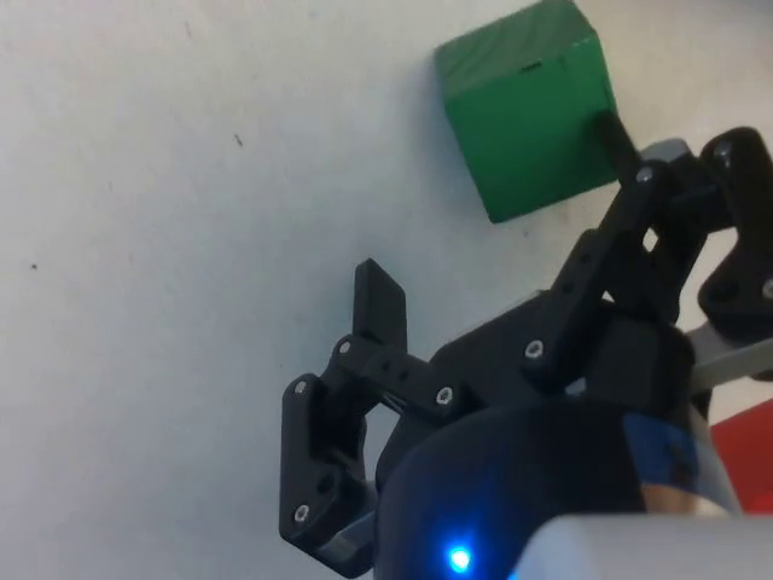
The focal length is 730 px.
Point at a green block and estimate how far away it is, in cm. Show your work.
Location: (524, 79)
Edge pixels: (457, 135), (608, 79)
Size in pixels = sqrt((608 - 457)^2 + (135 - 79)^2) = 161 px
Physical size ≈ 4.7 cm
Distance = focal length * physical size / size in pixels = 730 * 4.7 / 161 = 21.3 cm
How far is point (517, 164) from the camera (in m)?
0.24
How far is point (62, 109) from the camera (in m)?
0.28
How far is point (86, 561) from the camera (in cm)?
45.7
